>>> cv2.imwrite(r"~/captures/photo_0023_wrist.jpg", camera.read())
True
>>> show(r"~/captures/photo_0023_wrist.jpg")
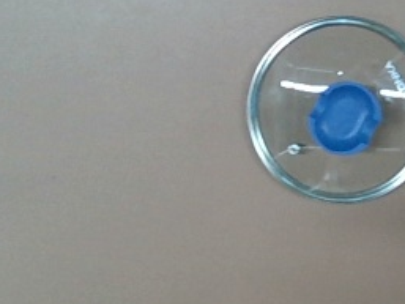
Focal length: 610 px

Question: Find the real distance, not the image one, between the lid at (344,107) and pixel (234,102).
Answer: Roughly 11.5 centimeters

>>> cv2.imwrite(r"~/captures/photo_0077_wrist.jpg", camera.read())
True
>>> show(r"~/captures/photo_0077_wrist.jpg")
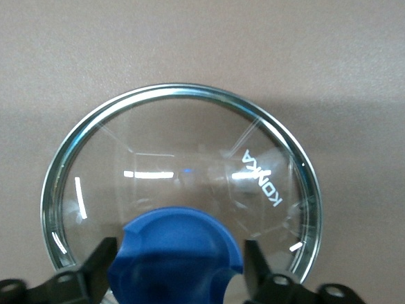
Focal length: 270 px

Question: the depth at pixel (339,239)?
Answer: Roughly 17.6 centimeters

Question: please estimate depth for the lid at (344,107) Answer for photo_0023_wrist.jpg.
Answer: Roughly 49.5 centimeters

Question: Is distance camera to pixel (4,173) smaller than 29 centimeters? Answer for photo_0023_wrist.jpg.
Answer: No

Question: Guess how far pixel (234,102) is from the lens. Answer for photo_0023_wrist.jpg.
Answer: Roughly 56.9 centimeters

